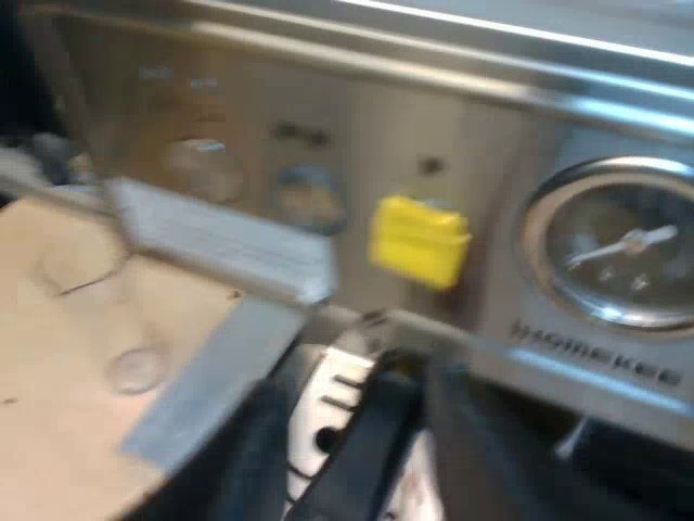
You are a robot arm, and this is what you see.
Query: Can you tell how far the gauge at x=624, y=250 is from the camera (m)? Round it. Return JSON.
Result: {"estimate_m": 0.13}
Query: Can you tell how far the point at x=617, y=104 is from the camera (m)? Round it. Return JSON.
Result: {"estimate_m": 0.12}
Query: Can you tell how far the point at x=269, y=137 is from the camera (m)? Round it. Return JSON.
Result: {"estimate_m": 0.14}
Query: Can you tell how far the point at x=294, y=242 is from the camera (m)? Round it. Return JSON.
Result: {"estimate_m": 0.16}
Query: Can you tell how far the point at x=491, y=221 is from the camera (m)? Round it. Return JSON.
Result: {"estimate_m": 0.14}
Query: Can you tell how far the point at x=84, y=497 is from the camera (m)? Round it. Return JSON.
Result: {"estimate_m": 0.41}
